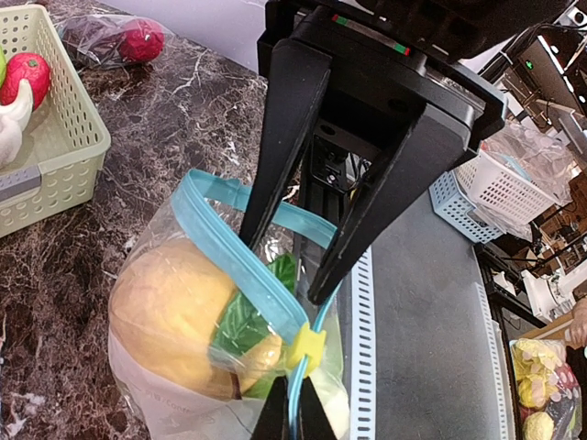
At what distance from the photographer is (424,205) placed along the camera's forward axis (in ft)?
2.104

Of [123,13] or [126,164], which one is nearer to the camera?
[126,164]

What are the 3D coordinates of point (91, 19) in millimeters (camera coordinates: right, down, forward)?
(-256, -265, 299)

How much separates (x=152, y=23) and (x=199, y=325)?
45.2 centimetres

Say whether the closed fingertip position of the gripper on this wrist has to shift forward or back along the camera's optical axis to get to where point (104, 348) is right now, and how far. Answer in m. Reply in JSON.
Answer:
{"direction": "forward", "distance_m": 0.113}

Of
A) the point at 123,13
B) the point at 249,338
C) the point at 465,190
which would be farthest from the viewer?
the point at 465,190

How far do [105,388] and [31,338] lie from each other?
70 millimetres

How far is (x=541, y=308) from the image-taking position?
668mm

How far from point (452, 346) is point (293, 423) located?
0.475m

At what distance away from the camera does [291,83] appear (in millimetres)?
96

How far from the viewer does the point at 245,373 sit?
0.310 ft

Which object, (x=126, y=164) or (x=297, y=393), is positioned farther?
(x=126, y=164)

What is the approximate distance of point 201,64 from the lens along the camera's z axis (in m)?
0.498

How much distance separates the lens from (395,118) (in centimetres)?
11.7

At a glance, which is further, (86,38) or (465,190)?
(465,190)

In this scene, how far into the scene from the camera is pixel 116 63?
36.6 centimetres

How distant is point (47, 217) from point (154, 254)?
21.2 cm

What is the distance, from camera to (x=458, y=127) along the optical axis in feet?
0.297

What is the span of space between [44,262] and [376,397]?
1.188ft

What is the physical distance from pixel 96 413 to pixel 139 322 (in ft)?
0.533

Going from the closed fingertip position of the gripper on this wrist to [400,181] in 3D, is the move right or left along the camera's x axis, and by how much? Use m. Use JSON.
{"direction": "right", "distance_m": 0.034}

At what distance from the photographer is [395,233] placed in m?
0.512

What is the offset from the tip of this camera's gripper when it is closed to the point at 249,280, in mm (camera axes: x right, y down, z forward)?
(-14, -34, 10)

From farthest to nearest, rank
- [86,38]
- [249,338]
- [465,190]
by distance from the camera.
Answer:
[465,190] > [86,38] > [249,338]

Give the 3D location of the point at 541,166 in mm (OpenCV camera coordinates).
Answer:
(532, -114, 498)

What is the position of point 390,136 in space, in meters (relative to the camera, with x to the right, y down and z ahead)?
(0.046, -0.037, 0.129)

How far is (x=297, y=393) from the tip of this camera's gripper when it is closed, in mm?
17
